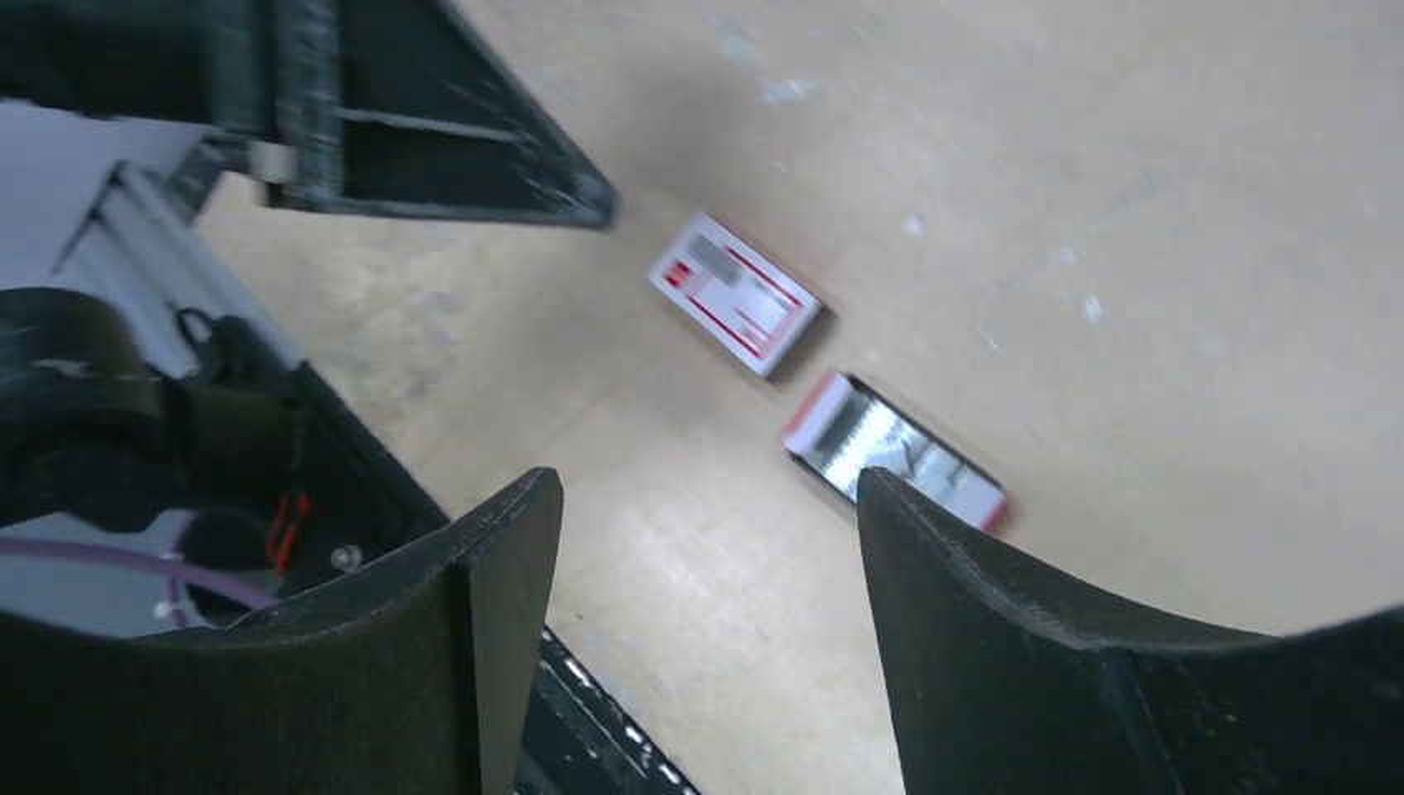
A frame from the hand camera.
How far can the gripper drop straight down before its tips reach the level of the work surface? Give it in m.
Approximately 0.133 metres.
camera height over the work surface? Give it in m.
Approximately 0.270 metres.
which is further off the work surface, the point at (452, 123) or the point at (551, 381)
The point at (452, 123).
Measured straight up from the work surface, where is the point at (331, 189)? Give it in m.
Approximately 0.158 metres.
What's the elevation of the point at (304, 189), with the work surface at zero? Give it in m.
Approximately 0.162 metres.
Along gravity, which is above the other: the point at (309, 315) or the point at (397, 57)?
The point at (397, 57).
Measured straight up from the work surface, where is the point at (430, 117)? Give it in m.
Approximately 0.141 metres.
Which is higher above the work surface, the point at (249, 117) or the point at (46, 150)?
The point at (249, 117).
